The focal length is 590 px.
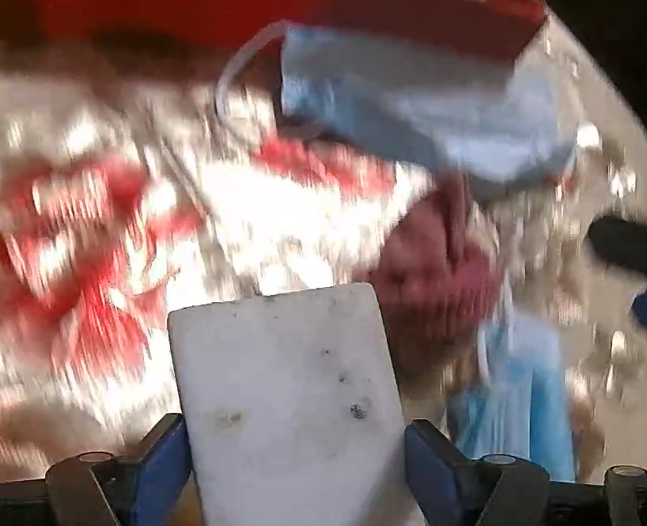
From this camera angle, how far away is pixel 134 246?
0.23 m

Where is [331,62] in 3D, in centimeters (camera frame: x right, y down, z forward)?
(0.5, -9.9, 28.2)

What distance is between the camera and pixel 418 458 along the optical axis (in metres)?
0.13

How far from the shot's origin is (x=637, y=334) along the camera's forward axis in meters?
0.30

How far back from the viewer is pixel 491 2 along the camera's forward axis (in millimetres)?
273

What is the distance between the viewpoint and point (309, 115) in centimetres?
27.0

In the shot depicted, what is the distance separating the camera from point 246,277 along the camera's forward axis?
23.9 centimetres

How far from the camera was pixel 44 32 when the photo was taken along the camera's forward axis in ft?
0.83

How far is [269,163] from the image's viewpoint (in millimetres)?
267

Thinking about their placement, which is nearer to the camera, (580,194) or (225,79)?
(225,79)

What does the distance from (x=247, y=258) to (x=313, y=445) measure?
0.12 m

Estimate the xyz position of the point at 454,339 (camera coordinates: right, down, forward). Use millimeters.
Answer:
(51, 29, 223)

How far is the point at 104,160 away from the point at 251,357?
14.5 centimetres

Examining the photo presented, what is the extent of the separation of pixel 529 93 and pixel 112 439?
284 millimetres

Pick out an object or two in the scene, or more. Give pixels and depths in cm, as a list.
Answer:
- white sponge block (304, 435): 13.5 cm

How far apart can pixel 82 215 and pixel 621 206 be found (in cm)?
31.2

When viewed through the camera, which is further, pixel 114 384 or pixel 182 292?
pixel 182 292
